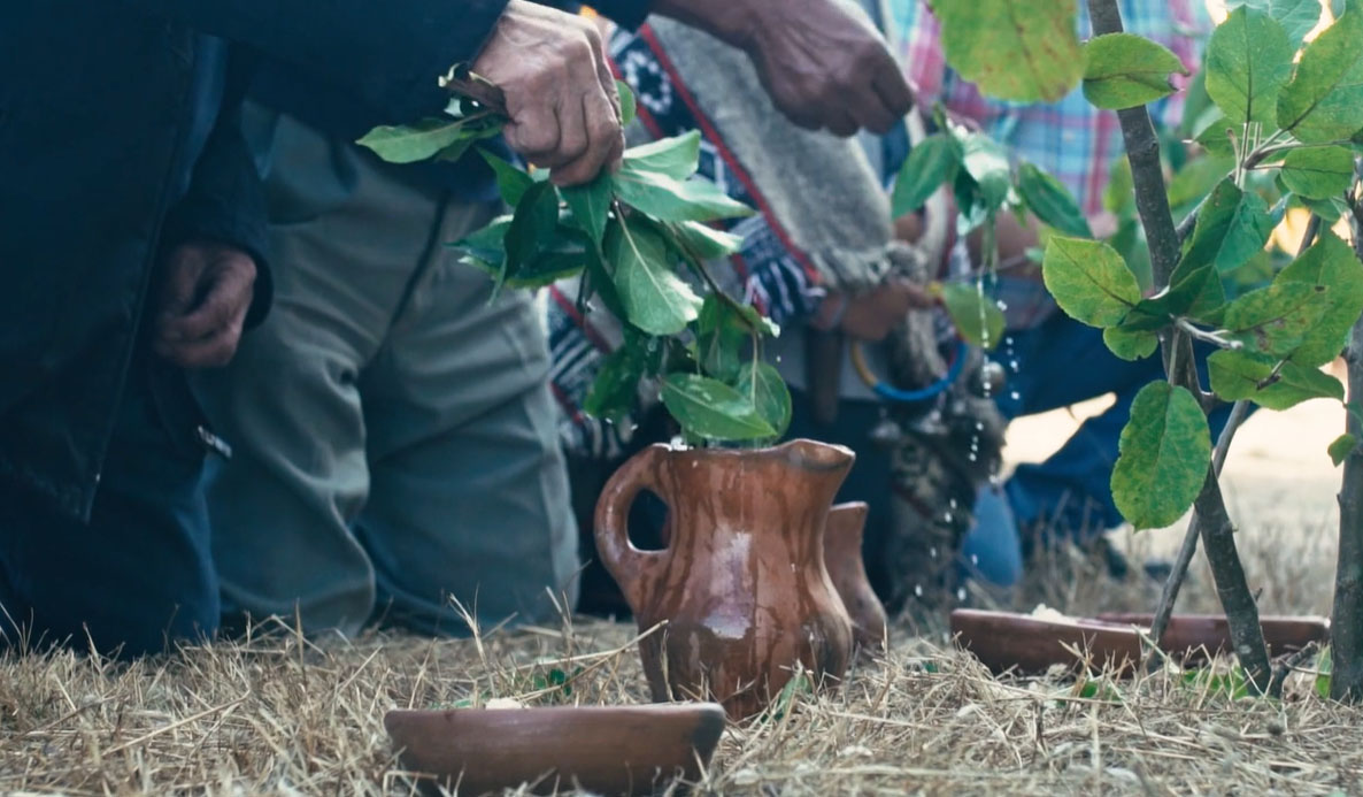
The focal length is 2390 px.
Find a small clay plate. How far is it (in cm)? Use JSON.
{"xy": [1221, 634], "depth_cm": 192.1}
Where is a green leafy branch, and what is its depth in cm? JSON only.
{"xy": [622, 268], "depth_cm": 184.2}
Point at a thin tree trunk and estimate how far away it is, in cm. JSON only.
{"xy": [1216, 466], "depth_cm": 177.6}
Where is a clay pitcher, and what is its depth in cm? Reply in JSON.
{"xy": [732, 571], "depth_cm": 177.4}
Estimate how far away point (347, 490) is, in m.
2.329
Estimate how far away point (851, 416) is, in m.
2.785
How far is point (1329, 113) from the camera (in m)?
1.630
